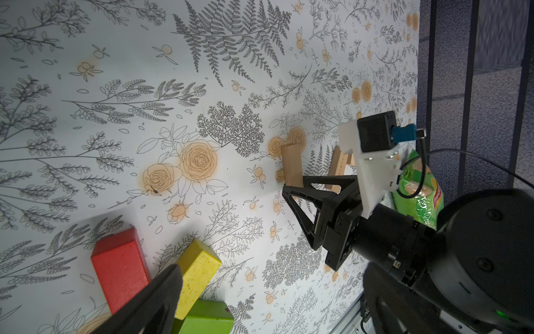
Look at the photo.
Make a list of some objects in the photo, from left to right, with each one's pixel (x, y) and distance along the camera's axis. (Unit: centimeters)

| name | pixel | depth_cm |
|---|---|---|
| red block | [120, 264] | 14.9 |
| yellow block | [198, 264] | 18.5 |
| green plastic bag | [425, 208] | 44.6 |

